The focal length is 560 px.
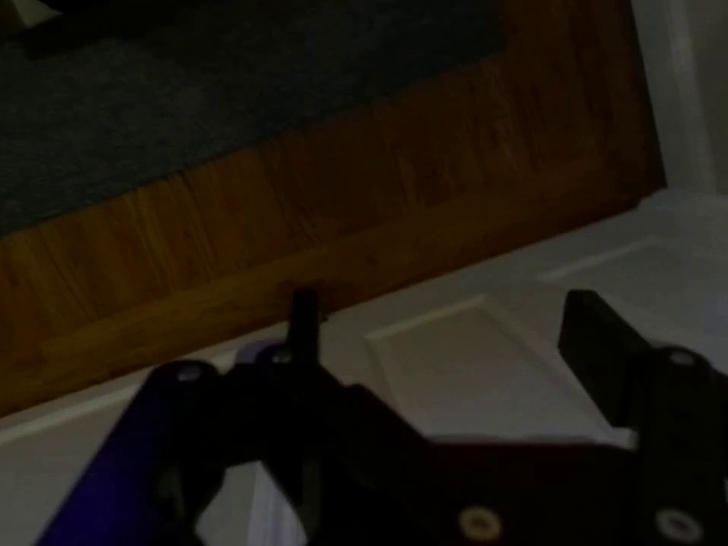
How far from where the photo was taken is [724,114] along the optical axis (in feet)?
3.56

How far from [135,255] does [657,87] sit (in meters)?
1.19

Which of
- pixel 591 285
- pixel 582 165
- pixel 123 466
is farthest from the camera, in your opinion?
pixel 582 165

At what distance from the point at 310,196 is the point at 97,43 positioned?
52.3 cm

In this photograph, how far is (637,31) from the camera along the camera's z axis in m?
1.22

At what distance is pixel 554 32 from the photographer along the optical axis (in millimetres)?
1201

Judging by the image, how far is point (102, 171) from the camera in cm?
116.0

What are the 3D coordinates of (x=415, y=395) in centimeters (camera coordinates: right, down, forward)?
(7.4, 17.6, 80.1)

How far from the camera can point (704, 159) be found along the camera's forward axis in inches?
46.07

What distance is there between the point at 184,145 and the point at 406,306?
0.58 meters

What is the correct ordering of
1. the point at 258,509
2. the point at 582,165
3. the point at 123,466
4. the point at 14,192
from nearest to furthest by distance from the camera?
the point at 123,466, the point at 258,509, the point at 14,192, the point at 582,165

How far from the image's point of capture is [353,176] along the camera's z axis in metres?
1.23

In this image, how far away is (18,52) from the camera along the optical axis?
108.3cm

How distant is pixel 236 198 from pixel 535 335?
0.69 meters

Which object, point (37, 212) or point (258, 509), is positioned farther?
point (37, 212)

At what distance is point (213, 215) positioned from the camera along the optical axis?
3.976 feet

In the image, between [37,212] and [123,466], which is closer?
[123,466]

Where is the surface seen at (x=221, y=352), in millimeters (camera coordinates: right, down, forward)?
(-314, 175, 1213)

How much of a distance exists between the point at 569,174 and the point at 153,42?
0.94 meters

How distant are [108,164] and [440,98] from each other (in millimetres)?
723

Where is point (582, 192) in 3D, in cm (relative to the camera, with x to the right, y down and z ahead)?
(49.4, -18.4, 128.6)

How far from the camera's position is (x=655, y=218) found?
3.978 feet

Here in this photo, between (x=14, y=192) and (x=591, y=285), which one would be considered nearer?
(x=591, y=285)
